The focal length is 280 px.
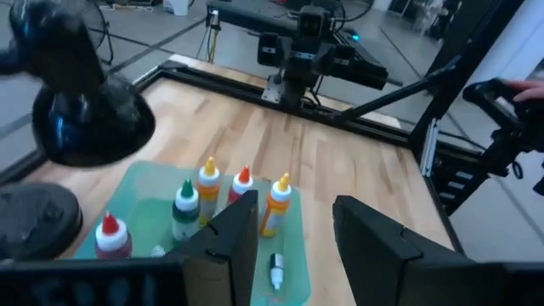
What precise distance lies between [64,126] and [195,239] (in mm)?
307

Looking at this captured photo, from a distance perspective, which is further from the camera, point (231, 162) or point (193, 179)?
point (231, 162)

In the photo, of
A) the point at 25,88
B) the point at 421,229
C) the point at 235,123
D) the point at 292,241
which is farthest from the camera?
the point at 25,88

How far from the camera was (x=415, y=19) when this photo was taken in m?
4.350

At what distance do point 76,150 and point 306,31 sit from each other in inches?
16.94

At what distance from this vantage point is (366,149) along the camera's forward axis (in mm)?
698

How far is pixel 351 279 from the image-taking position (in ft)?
0.291

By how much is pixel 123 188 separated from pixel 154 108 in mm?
302

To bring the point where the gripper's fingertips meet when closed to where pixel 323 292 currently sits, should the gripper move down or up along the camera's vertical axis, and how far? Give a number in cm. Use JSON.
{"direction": "down", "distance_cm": 17.2}

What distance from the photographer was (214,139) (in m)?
0.589

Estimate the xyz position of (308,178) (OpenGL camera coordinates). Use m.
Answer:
(0.069, -0.045, -0.563)

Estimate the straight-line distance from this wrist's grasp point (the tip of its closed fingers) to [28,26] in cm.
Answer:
26.8

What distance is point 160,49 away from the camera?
116.97 inches

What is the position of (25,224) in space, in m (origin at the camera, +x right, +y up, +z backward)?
(-0.303, -0.084, -0.331)

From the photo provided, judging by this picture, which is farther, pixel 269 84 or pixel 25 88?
pixel 25 88

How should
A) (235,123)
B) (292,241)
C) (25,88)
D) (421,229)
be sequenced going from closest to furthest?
1. (292,241)
2. (421,229)
3. (235,123)
4. (25,88)

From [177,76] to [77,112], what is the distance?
1.590ft

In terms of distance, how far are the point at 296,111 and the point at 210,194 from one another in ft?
1.411

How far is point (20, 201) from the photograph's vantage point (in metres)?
0.352

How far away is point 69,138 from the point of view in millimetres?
293

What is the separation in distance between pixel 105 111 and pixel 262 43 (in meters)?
0.349

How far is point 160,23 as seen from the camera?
358.2 cm

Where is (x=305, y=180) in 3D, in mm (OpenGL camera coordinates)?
(63, -50, -556)

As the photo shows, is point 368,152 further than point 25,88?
No

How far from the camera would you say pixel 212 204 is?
39.4 cm

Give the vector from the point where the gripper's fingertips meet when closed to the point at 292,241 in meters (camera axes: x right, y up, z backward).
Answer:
(0.019, -0.116, -0.322)

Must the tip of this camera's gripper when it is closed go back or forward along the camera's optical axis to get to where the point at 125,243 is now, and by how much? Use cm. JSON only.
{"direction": "forward", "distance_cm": 17.5}
